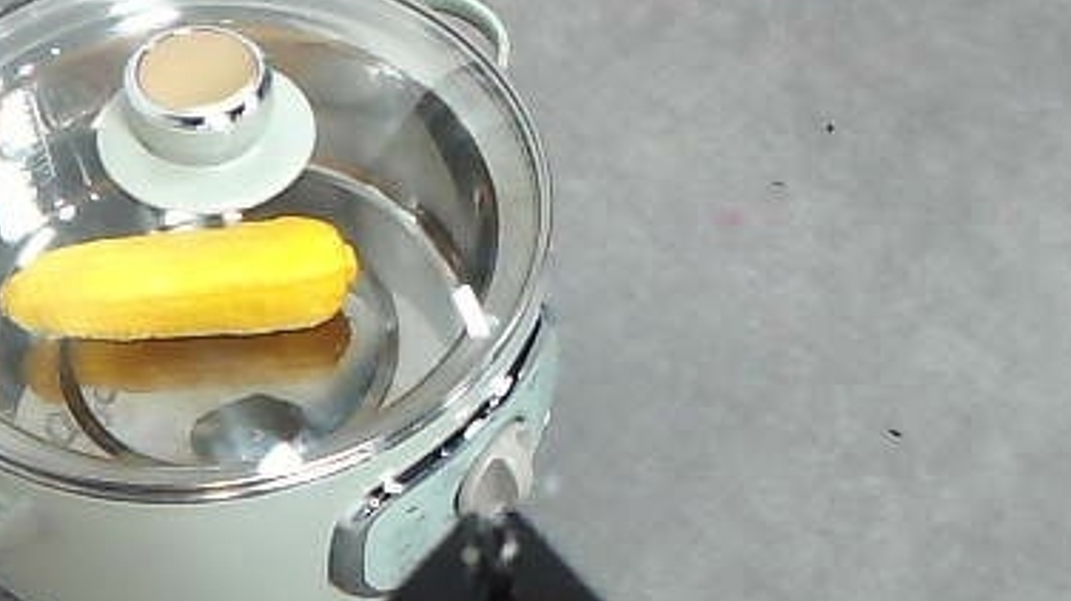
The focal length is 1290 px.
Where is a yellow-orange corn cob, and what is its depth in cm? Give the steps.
Position in the image: (180, 280)
Edge pixels: (0, 308), (357, 266)
Apparent size = √((357 − 0)² + (308 − 266)²) = 359 px
Real size ≈ 13.6 cm
Distance = focal length × real size ÷ apparent size = 1290 × 13.6 ÷ 359 = 48.9 cm
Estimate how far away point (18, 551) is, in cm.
42.6
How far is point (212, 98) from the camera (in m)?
0.40
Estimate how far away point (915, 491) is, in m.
0.56
